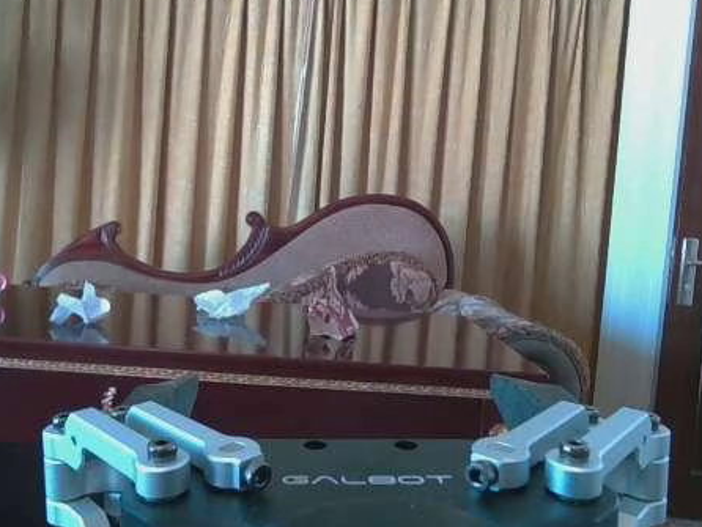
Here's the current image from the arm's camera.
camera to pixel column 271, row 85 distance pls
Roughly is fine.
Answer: 288 cm
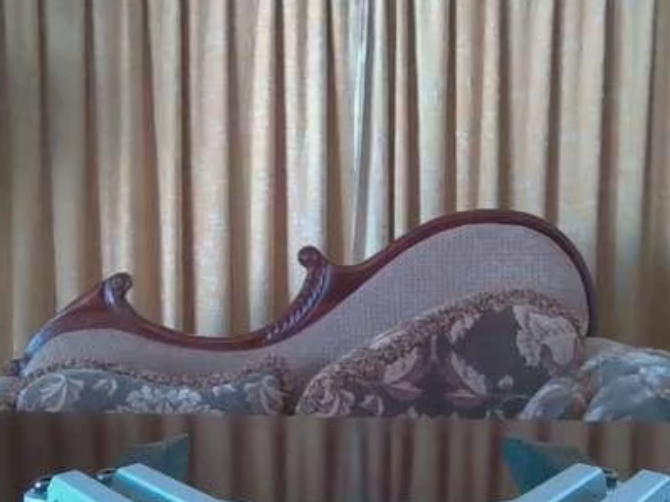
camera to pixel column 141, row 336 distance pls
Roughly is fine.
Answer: 187 cm
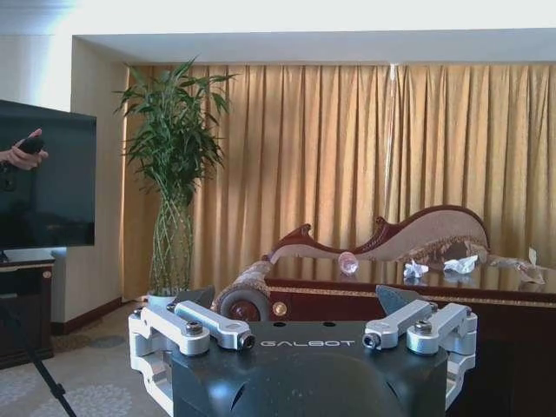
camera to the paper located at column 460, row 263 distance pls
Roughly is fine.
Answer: 128 cm
